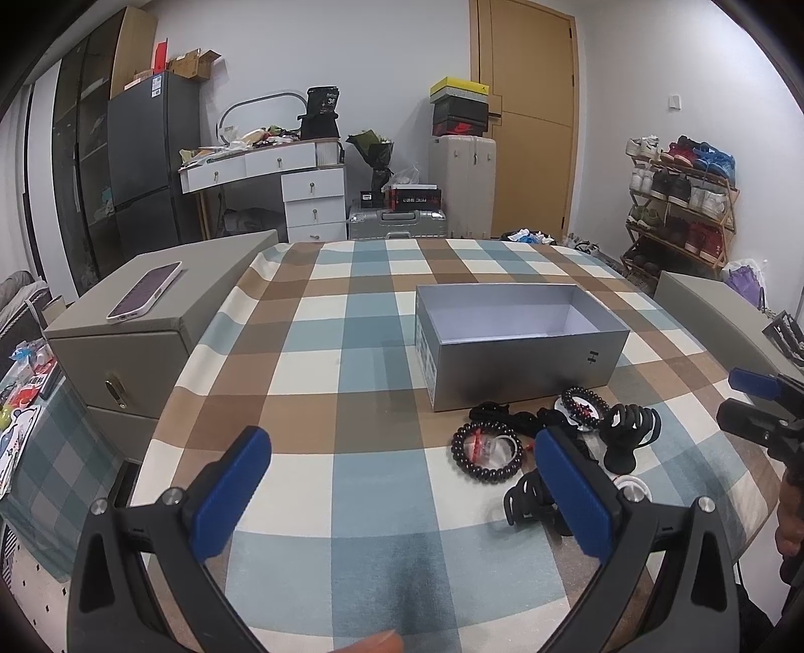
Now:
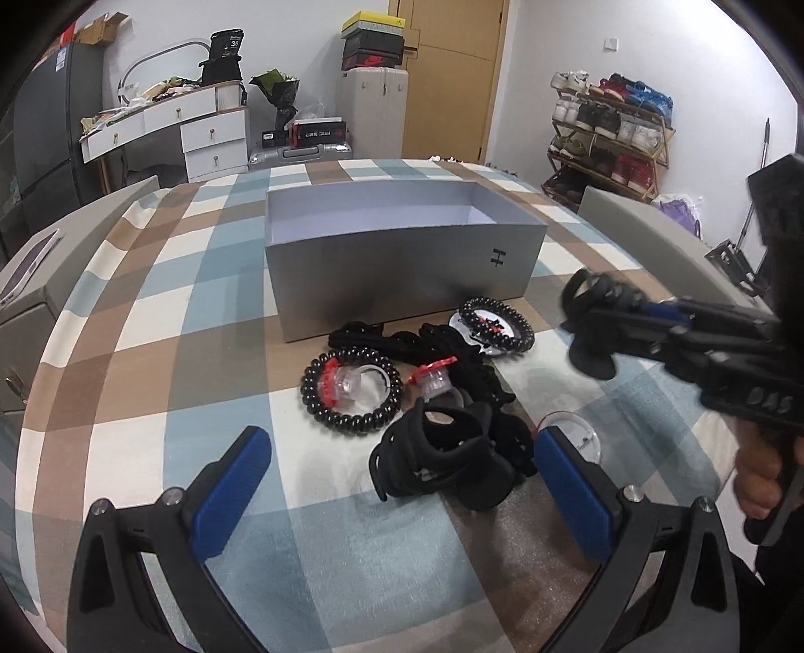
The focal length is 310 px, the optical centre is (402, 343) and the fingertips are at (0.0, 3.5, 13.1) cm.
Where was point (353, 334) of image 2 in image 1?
[488, 411]
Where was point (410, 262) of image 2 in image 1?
[530, 360]
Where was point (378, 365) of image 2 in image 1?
[508, 435]
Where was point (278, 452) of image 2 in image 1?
[433, 491]
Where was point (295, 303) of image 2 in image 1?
[446, 385]
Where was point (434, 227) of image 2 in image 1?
[552, 337]
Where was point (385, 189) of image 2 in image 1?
[506, 292]
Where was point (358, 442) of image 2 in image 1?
[491, 487]
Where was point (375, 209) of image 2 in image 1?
[498, 307]
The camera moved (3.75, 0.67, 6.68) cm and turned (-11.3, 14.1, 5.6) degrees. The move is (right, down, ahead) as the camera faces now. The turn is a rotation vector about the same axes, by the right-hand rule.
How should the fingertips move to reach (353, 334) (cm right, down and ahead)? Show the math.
Same point in image 1: (488, 411)
Lens distortion: too large to triangulate
Estimated depth ≈ 17.3 cm
Right of the camera = (x - centre x) · depth / focal length = (353 - 402) · 17.3 / 310 = -2.7 cm
Down from the camera = (y - centre y) · depth / focal length = (334 - 343) · 17.3 / 310 = -0.5 cm
From the fingertips = (right, down, depth) - fingertips = (-2.7, -0.5, 17.3) - (0.0, 3.5, 13.1) = (-2.7, -4.0, 4.2) cm
Between the fingers? no
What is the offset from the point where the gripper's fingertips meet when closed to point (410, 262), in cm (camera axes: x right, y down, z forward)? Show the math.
Same point in image 1: (530, 360)
Lens distortion: too large to triangulate
Estimated depth ≈ 17.1 cm
Right of the camera = (x - centre x) · depth / focal length = (410 - 402) · 17.1 / 310 = 0.4 cm
Down from the camera = (y - centre y) · depth / focal length = (262 - 343) · 17.1 / 310 = -4.5 cm
From the fingertips = (right, down, depth) - fingertips = (0.4, -4.5, 17.1) - (0.0, 3.5, 13.1) = (0.4, -8.0, 4.0) cm
Between the fingers? no
